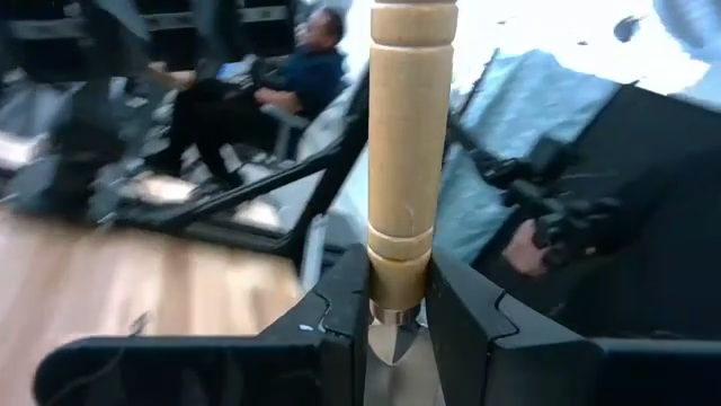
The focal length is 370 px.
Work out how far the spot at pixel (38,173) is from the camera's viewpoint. 19.7 inches
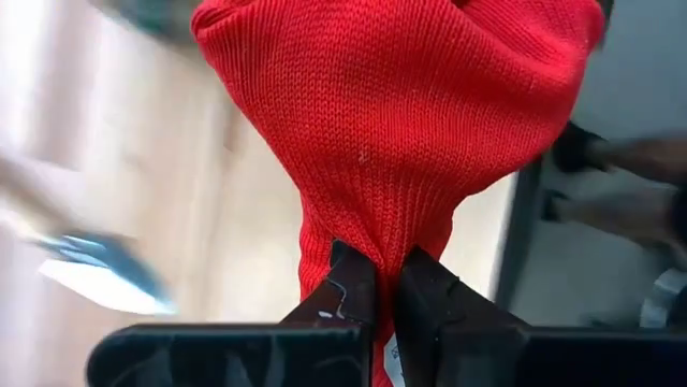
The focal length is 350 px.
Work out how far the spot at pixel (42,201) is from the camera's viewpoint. 8.6 inches
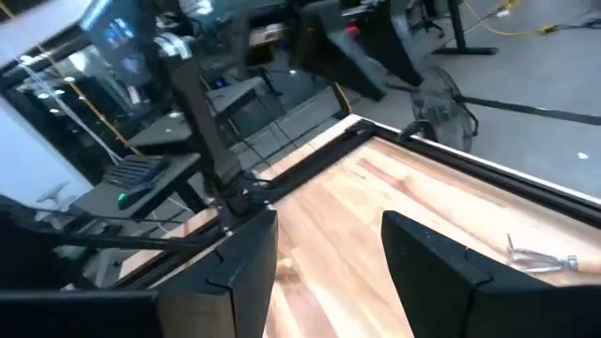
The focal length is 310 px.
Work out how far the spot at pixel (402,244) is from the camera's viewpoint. 3.4 inches
